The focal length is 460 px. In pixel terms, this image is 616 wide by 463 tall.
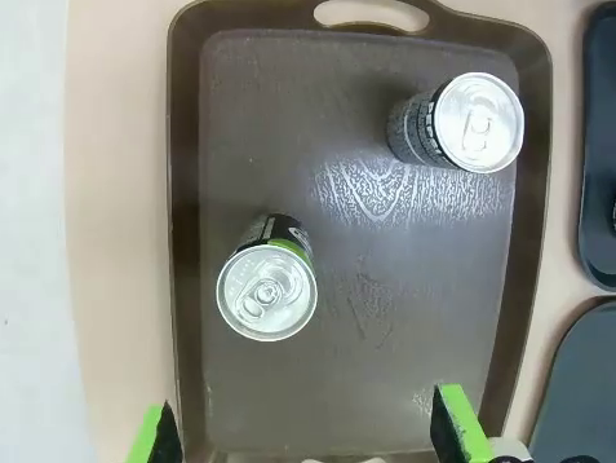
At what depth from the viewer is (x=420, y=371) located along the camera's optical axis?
38.0 cm

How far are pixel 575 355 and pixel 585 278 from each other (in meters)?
0.076

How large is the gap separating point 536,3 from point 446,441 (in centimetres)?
36.4

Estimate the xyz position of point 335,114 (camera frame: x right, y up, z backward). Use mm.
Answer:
(20, 86, -334)

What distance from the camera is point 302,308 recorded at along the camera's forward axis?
23.8 cm

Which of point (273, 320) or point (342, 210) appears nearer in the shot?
point (273, 320)

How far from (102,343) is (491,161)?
324 millimetres

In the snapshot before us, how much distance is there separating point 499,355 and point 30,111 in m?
0.942

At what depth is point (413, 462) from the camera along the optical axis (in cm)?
39.2

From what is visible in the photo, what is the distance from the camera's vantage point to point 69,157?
327 millimetres

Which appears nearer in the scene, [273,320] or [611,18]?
[273,320]

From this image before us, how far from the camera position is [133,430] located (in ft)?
1.233

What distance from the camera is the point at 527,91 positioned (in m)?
0.337

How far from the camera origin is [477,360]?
0.382 meters

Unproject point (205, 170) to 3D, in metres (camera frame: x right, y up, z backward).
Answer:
(-0.074, 0.046, -0.335)

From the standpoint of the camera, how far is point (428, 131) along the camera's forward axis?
0.236m

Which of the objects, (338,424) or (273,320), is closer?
(273,320)

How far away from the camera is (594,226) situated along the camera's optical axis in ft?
1.207

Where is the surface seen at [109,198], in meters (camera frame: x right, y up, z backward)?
(-0.151, 0.028, -0.335)

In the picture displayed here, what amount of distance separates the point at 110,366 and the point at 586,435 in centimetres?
49.5

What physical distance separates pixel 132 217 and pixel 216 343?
120mm
